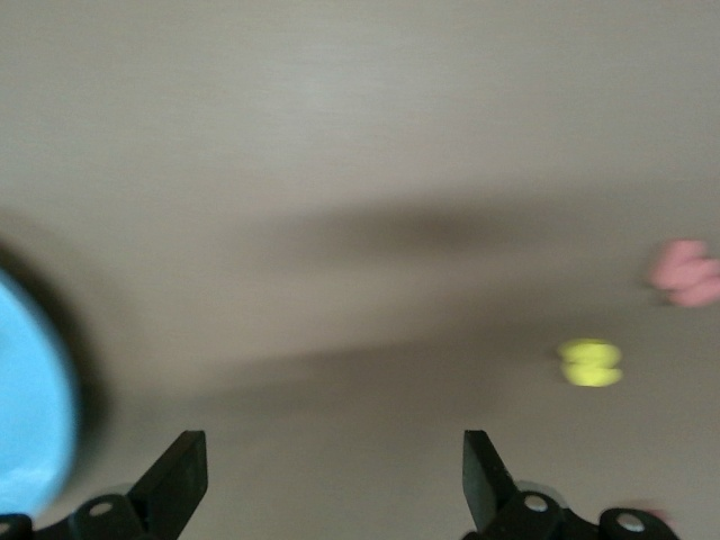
The actual distance between the spot at (619,164) and the spot at (642,366) is close to 10.9 cm.
The depth of the spot at (642,366) is 23.2 cm.
Measured in 3D, the distance from the spot at (63,149) to the spot at (68,266) is 6.1 cm.
The depth gap between the spot at (466,480) and the farther spot at (557,151) is 6.2 cm.
Taking depth into account, the spot at (466,480) and the spot at (557,151) are 15.3 cm apart.
